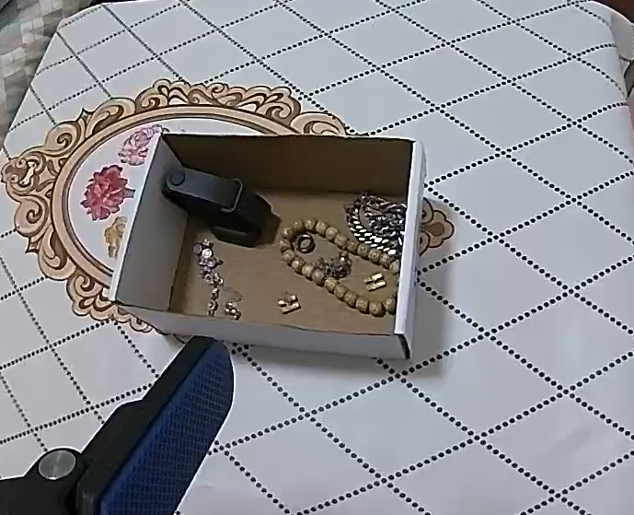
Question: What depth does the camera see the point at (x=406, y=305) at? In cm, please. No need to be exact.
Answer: I'd estimate 30 cm.

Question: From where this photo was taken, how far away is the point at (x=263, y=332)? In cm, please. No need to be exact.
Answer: I'd estimate 33 cm.

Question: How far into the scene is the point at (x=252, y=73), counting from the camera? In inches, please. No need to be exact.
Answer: The depth is 18 in.

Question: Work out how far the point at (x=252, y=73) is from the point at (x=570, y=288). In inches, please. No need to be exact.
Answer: Close to 12 in.

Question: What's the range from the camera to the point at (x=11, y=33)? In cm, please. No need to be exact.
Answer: Maybe 55 cm.

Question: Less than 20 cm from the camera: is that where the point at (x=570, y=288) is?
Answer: No.

